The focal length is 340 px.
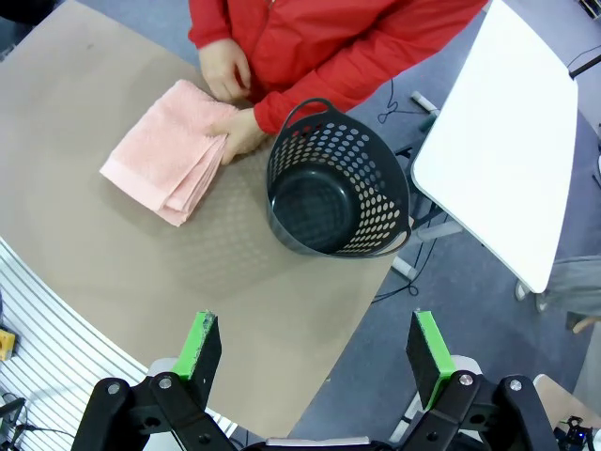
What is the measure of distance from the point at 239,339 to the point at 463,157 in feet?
2.470

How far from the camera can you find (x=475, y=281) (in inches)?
70.86

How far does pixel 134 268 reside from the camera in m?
0.629

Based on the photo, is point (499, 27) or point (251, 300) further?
point (499, 27)

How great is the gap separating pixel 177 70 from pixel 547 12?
3004 millimetres

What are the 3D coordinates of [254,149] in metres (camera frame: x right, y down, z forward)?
(-0.102, -0.179, 0.728)

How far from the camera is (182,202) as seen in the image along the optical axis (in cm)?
63.0

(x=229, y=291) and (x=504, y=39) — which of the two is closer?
(x=229, y=291)

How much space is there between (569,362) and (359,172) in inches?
102.05

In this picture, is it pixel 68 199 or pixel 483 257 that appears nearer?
pixel 68 199

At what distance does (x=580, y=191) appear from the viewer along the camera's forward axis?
218.1 cm

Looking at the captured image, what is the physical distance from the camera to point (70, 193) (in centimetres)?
61.8

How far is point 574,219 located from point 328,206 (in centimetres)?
251.4

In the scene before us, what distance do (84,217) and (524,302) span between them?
2.349 meters

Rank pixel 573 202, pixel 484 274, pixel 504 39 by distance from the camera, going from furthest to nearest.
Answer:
pixel 573 202
pixel 484 274
pixel 504 39

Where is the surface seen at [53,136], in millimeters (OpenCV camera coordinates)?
(-576, -221, 623)

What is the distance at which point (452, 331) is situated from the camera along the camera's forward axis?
5.617 feet

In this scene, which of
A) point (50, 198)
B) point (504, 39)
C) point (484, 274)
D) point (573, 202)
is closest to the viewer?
point (50, 198)

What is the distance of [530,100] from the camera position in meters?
1.016

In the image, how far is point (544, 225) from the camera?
0.926 metres

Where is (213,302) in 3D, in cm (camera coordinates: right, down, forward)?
(-17.5, 14.0, 65.6)

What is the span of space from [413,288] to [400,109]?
1.068 meters

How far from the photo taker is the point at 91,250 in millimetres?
612
